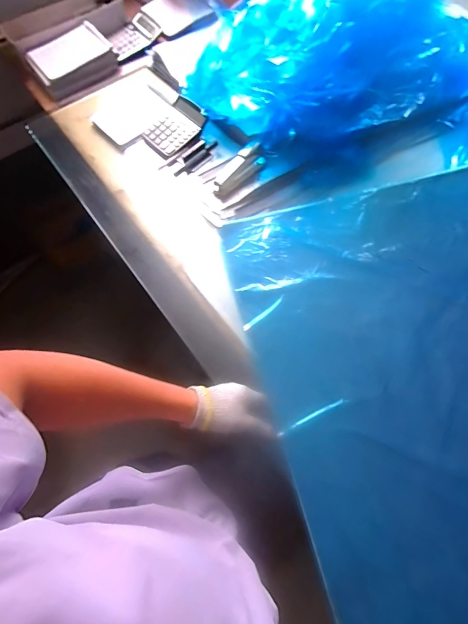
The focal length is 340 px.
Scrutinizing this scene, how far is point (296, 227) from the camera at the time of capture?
0.735 metres

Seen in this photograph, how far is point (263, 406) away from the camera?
592 mm

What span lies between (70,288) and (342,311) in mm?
1734

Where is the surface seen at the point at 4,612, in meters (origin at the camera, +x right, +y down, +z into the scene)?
(-0.092, 0.120, 0.136)

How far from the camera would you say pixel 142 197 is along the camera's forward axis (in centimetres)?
80.0

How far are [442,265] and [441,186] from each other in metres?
0.209

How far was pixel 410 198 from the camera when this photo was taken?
75.7 cm

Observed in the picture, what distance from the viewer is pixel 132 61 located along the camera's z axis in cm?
103.8

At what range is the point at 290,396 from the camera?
0.602m

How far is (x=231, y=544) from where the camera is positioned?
0.351m

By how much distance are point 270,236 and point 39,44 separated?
929 millimetres

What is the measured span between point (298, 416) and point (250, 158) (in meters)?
0.585

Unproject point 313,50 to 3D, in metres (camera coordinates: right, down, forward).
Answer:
(0.155, -0.508, 0.660)

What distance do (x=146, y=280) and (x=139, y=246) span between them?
7.5 centimetres

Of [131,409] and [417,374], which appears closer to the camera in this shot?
[131,409]

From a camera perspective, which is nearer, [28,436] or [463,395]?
[28,436]

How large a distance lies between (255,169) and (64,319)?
1628 mm

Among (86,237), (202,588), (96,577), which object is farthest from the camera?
(86,237)

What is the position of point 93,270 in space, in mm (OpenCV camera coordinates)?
(-821, -245, 1983)

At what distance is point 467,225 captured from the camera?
0.727m

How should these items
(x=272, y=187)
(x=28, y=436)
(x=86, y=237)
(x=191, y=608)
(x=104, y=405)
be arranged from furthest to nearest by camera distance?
(x=86, y=237) → (x=272, y=187) → (x=104, y=405) → (x=28, y=436) → (x=191, y=608)

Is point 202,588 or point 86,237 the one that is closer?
point 202,588

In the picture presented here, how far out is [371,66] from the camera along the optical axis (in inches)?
28.81
